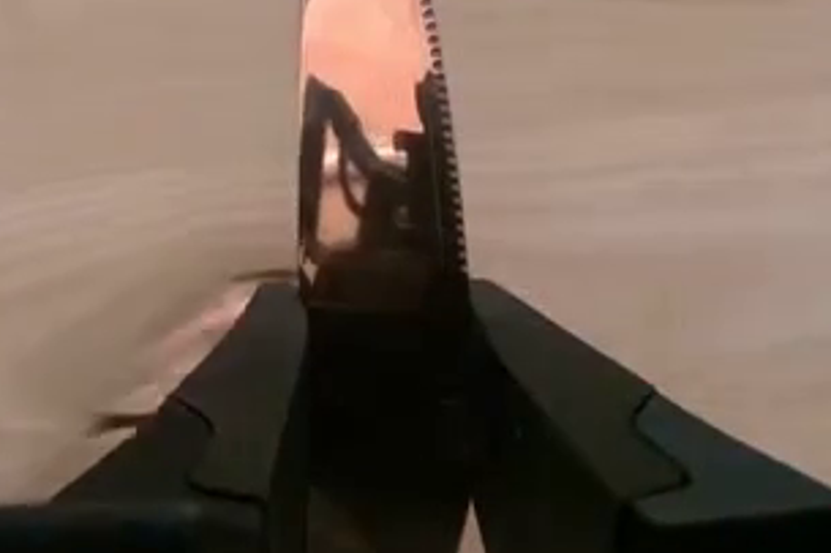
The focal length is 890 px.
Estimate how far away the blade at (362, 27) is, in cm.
9.5
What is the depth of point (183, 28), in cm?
16.8
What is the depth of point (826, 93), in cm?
16.8
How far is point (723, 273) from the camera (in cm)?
16.4
